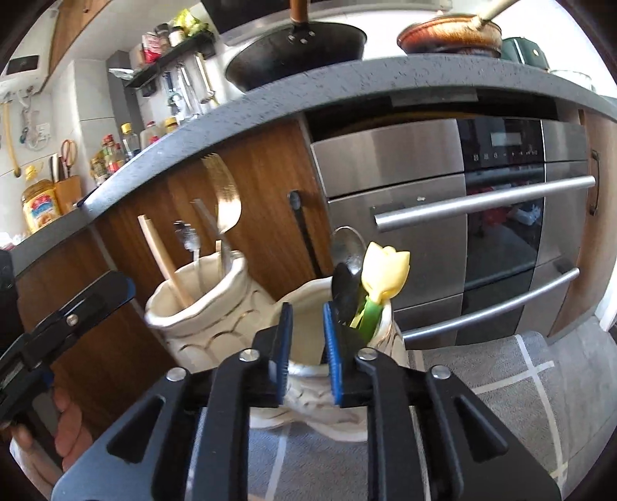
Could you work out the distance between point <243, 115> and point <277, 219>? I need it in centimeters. 14.6
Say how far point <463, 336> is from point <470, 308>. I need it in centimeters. 7.3
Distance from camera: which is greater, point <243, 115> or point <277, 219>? point <277, 219>
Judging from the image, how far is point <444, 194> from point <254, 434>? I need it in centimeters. 36.6
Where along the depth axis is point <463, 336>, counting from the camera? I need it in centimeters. 39.3
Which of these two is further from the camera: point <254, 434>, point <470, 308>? point <470, 308>
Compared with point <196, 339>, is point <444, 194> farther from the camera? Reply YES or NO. YES
